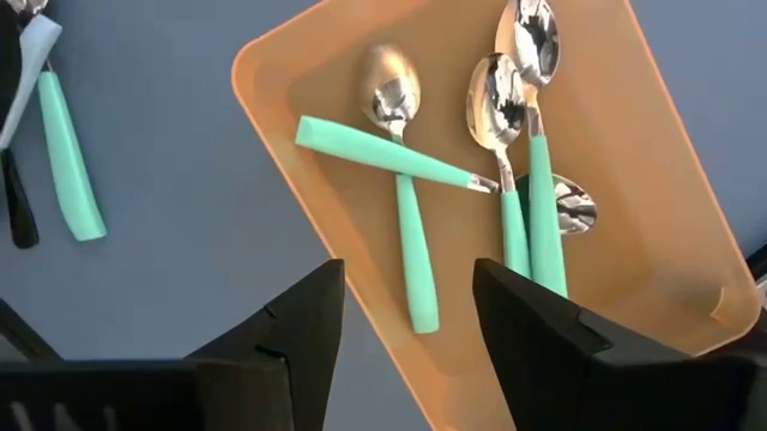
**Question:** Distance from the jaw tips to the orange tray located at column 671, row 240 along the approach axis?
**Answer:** 13.2 cm

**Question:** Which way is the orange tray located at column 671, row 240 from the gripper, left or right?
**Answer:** right

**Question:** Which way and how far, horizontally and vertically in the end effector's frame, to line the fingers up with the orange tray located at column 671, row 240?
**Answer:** right: 17.5 cm, down: 4.6 cm

